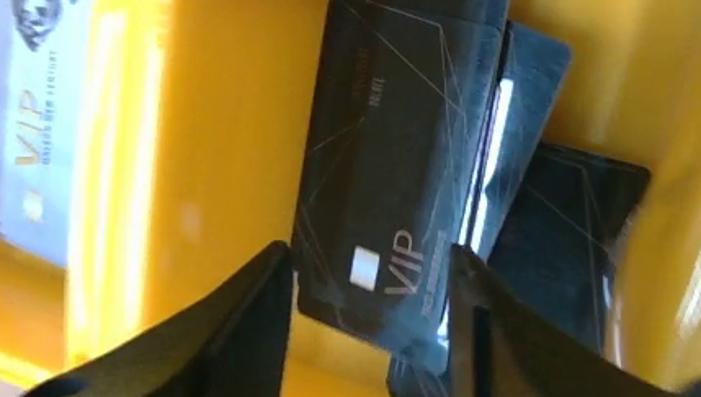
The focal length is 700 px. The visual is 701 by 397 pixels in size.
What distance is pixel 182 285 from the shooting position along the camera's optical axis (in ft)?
0.550

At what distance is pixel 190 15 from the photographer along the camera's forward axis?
0.142 m

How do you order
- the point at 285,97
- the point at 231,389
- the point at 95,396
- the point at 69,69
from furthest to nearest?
the point at 69,69 → the point at 285,97 → the point at 231,389 → the point at 95,396

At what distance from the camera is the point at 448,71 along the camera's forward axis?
18.4cm

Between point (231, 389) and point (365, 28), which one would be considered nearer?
point (231, 389)

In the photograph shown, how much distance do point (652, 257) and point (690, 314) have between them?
3.3 cm

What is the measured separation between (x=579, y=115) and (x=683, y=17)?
0.035m

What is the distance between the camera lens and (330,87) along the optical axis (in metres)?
0.200

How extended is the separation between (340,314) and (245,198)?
52 millimetres

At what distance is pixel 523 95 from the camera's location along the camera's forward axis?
176 mm

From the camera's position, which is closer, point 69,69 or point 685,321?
point 685,321

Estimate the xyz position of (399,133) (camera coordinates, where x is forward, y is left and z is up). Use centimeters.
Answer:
(19.4, -1.4, 1.8)

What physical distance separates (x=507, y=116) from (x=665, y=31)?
45 millimetres

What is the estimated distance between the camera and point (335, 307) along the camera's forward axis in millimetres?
215

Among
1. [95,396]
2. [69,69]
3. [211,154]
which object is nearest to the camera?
[95,396]

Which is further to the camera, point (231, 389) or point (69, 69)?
point (69, 69)

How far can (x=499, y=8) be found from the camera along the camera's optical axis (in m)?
0.175

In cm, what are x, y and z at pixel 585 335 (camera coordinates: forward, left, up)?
(19.0, -6.5, -3.8)

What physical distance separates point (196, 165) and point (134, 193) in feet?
0.051

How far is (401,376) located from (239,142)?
8.9 cm

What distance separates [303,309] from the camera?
0.221 metres

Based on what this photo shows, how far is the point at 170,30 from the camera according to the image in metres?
0.139

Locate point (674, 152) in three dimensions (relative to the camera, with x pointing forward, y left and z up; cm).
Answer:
(16.3, -7.8, 1.1)
